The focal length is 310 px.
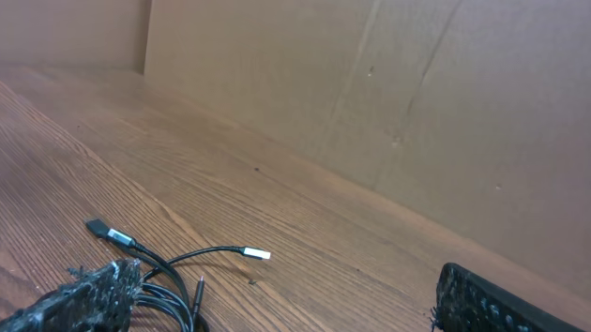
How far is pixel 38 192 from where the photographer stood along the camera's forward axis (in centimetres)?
36.9

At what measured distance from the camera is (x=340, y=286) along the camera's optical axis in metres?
0.367

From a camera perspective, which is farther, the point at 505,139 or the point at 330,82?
the point at 330,82

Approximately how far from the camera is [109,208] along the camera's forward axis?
37.7 centimetres

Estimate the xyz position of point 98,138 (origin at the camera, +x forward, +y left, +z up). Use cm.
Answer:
(52.9, 34.7, 4.9)

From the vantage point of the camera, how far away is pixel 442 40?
540 mm

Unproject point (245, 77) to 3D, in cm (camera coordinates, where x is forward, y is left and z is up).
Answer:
(76.4, 12.6, 22.3)

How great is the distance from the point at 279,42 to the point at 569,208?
629 mm

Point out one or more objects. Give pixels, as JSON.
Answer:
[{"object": "cables", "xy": [173, 280]}]

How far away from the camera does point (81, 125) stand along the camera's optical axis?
557 millimetres

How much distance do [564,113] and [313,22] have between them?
1.551 ft

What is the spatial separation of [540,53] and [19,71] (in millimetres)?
1074

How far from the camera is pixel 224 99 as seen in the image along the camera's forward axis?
31.92 inches

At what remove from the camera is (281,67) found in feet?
2.320

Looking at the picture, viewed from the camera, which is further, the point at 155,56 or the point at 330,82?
the point at 155,56

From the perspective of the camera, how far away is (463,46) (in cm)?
52.5

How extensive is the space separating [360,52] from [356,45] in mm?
17

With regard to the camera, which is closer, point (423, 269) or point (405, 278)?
point (405, 278)
